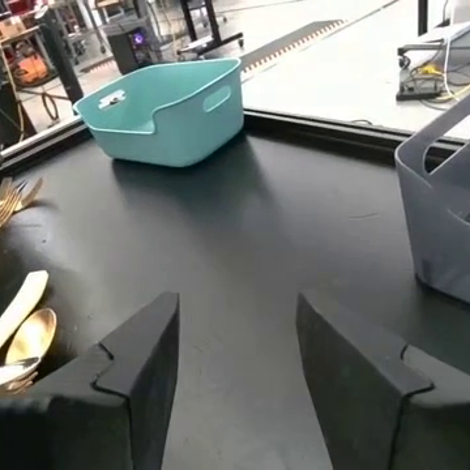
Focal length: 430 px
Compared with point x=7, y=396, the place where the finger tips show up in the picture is higher.
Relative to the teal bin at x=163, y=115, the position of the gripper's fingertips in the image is lower.
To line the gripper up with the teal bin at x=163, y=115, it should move 5 centimetres left and 2 centimetres up.
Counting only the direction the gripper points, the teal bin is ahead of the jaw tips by 36 centimetres.
